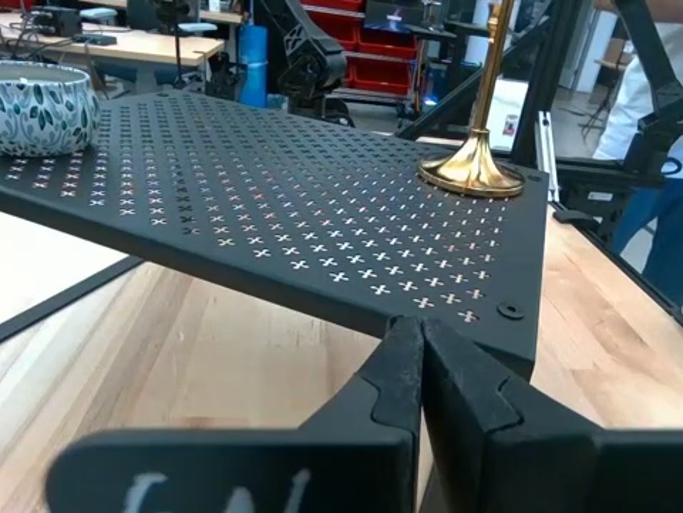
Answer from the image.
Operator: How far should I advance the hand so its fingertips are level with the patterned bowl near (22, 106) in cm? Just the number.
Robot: 12.2
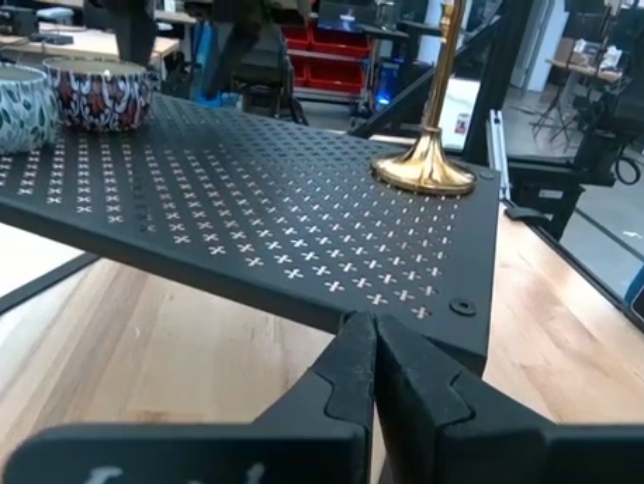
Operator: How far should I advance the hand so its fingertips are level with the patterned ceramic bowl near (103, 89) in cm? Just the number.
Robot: 17.5
